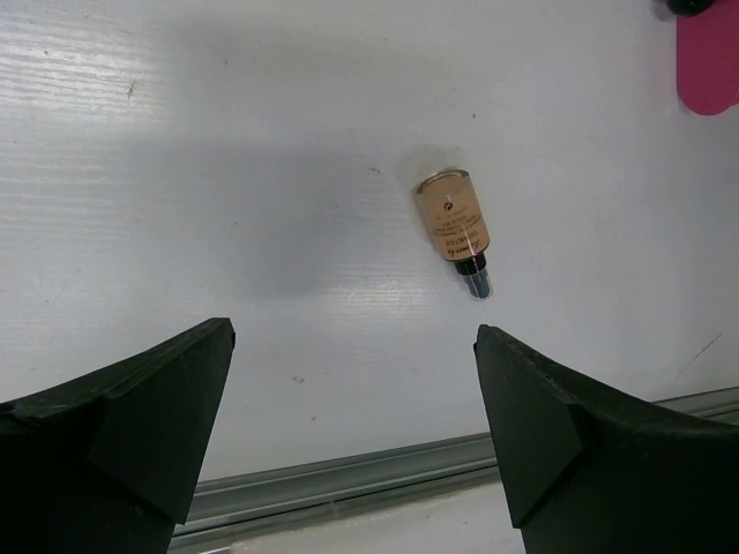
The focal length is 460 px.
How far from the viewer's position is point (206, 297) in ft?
0.933

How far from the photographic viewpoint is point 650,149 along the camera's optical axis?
0.369m

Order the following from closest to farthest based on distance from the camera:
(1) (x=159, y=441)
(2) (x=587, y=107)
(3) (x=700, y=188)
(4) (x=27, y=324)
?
(1) (x=159, y=441) → (4) (x=27, y=324) → (2) (x=587, y=107) → (3) (x=700, y=188)

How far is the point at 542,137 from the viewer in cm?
32.7

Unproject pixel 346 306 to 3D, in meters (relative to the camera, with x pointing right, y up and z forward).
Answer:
(-0.016, -0.018, 0.323)

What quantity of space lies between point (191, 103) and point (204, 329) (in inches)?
6.35

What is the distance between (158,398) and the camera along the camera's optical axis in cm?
10.0

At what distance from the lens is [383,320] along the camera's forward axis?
33.9 cm

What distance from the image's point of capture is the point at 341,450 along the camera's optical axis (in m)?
0.376

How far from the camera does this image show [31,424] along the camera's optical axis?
0.064m

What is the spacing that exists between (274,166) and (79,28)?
112mm

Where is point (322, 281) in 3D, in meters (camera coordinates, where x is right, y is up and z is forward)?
(-0.032, 0.000, 0.309)

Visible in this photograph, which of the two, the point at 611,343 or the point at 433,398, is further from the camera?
the point at 611,343

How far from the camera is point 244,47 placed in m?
0.240

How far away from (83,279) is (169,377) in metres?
0.191

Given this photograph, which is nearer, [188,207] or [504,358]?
[504,358]

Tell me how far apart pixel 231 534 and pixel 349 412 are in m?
0.143

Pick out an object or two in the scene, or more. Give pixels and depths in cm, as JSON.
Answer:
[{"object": "metal rail", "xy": [346, 479], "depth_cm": 39.8}]
